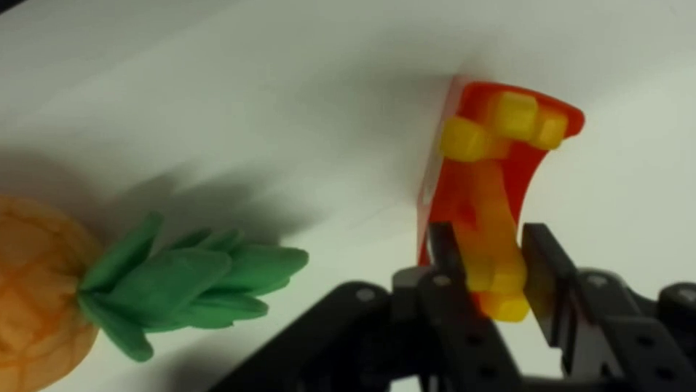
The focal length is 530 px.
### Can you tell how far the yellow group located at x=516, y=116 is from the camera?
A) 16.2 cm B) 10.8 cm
A) 16.2 cm

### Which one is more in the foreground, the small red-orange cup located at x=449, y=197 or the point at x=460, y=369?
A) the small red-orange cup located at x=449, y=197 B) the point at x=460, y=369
B) the point at x=460, y=369

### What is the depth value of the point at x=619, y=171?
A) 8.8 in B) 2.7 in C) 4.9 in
A) 8.8 in

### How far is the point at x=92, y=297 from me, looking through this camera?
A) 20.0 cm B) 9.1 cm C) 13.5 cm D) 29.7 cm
A) 20.0 cm

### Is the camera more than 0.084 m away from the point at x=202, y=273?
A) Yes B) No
A) Yes

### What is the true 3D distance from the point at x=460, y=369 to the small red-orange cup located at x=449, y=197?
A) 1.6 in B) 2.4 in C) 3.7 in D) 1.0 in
C) 3.7 in

